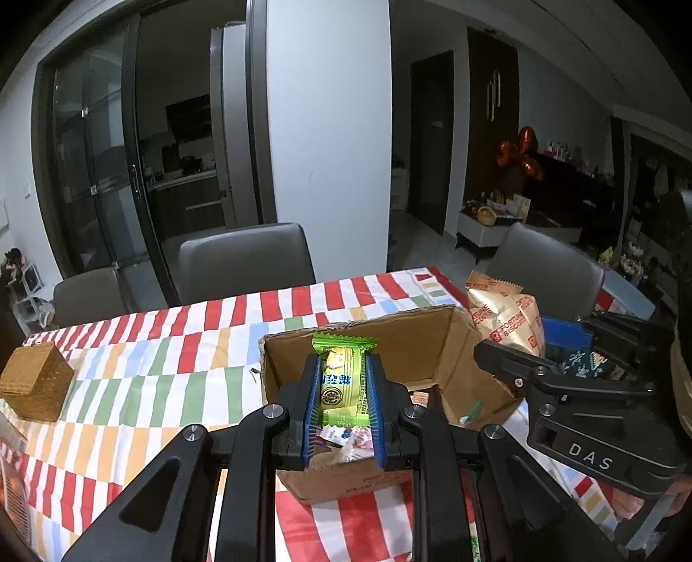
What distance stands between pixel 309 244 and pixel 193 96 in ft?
8.834

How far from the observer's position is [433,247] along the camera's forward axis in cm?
247.8

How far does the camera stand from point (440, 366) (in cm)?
34.9

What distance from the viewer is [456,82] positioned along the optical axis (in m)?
1.767

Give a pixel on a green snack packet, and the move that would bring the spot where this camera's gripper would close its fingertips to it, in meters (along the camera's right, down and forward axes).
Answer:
[340, 376], offset (-0.001, 0.000, -0.021)

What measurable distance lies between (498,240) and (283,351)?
94.17 inches

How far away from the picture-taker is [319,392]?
0.106m

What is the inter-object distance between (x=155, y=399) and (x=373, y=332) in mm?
374

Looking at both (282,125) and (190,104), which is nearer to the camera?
(282,125)

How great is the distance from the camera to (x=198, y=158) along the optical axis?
264.6cm

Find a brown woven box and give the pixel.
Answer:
[37,381]

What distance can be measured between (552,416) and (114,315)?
0.845 m

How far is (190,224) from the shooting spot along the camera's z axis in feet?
9.370

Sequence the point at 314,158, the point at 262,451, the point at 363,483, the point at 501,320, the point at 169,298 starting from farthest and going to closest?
the point at 169,298 > the point at 314,158 > the point at 363,483 > the point at 501,320 > the point at 262,451

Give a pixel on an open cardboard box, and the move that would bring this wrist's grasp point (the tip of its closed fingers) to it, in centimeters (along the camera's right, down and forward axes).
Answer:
[433, 342], offset (11.6, 2.7, 19.4)

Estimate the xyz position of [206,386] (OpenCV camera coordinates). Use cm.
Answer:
(-22.2, 15.0, 37.4)

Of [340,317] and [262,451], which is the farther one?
[340,317]

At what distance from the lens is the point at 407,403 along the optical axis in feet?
0.279

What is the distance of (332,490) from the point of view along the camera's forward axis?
0.195 m

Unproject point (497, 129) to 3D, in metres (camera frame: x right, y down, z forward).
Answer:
(1.440, -1.537, 1.815)
